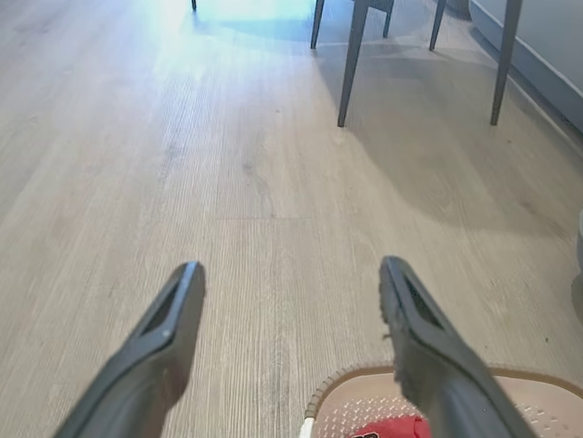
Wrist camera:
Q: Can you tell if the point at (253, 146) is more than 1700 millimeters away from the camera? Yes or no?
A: no
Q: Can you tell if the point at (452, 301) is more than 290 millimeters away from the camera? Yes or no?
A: yes
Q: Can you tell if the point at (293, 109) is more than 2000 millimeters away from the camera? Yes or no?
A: no
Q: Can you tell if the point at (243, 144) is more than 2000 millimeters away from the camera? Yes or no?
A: no
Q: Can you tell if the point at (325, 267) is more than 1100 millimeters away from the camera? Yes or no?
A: no
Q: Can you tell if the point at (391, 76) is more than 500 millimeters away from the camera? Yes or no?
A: yes
